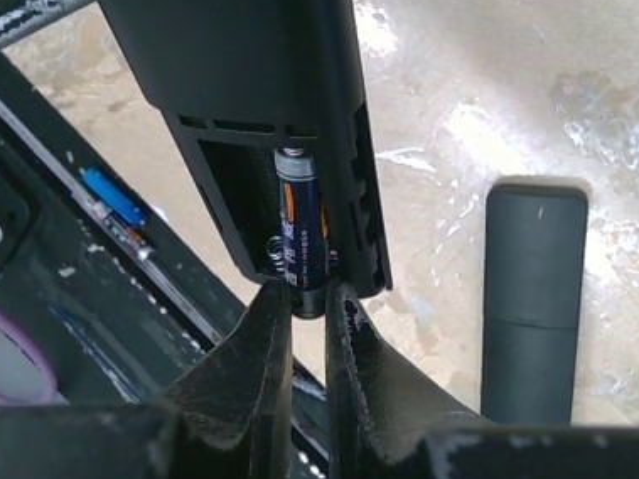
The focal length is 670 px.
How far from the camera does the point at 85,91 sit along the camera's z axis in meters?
0.34

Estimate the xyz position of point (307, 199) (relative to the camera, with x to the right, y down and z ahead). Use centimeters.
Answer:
(-0.2, -0.7, 12.5)

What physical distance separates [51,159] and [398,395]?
0.34m

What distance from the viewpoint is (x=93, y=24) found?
1.057 feet

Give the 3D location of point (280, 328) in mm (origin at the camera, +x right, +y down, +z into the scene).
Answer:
(-7, 15, 113)

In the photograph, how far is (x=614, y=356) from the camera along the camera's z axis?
0.901 ft

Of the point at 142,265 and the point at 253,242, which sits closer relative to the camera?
the point at 253,242

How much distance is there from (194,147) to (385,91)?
16.8 cm

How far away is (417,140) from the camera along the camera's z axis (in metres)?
0.28

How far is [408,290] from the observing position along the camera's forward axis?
30.3 centimetres

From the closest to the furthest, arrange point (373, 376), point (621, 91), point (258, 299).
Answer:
1. point (373, 376)
2. point (258, 299)
3. point (621, 91)

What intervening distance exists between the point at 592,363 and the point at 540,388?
2.4 cm

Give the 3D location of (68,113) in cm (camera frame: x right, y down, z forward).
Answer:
(-13.3, -6.6, 34.6)

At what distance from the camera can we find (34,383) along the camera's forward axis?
42.5cm

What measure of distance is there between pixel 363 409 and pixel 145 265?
1.010ft

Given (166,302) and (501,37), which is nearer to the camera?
(501,37)

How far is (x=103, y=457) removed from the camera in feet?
0.11

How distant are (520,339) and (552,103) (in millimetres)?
96

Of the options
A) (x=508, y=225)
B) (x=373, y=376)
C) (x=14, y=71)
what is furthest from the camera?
(x=14, y=71)

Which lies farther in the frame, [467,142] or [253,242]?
[467,142]

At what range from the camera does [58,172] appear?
0.38 metres

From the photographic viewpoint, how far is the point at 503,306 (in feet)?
0.90

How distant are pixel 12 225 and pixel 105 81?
10.8 cm
